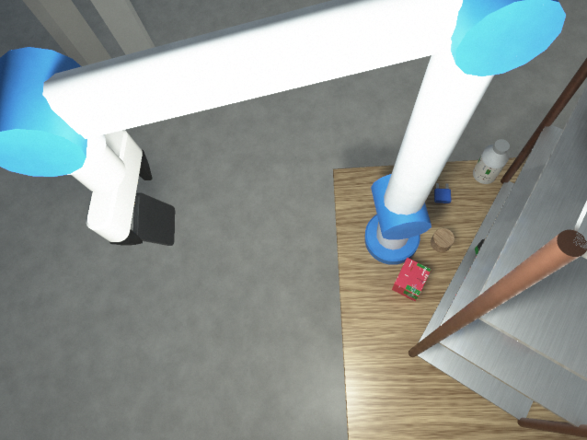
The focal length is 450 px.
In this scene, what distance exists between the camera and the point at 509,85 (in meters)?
1.832

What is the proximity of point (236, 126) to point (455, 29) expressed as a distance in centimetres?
159.0

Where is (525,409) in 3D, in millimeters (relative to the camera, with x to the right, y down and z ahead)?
(441, 358, 863)

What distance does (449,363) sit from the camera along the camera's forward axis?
2.974ft

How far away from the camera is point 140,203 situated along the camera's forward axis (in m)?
0.687

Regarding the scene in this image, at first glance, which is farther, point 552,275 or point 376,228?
point 376,228

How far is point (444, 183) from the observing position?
105.7cm

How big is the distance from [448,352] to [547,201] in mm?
489

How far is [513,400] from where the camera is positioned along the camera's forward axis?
0.870 metres

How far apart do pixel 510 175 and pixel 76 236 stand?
1.585 meters

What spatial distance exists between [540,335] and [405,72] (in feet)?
5.414

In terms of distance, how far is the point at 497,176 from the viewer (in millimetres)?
1021

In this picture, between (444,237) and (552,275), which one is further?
(444,237)

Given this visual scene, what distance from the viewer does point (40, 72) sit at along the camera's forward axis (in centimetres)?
43.5

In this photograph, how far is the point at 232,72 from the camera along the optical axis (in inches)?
15.97

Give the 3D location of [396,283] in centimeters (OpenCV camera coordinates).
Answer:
(21.2, 12.9, 92.7)

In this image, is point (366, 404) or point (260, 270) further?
point (260, 270)
